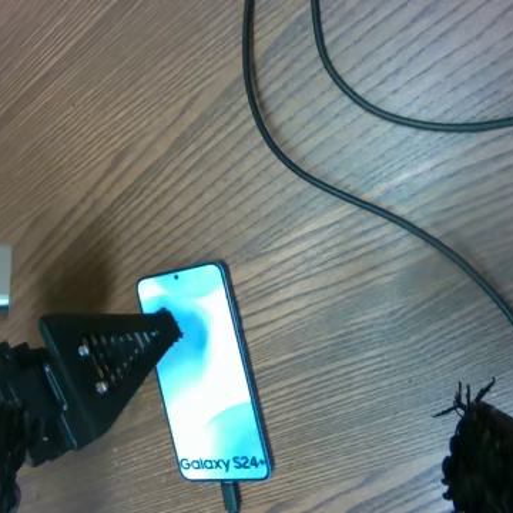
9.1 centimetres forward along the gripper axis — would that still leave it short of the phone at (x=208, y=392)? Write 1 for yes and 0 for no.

1

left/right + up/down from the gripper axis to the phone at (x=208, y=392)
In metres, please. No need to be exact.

The gripper should go 0.03 metres to the left and 0.16 metres down.

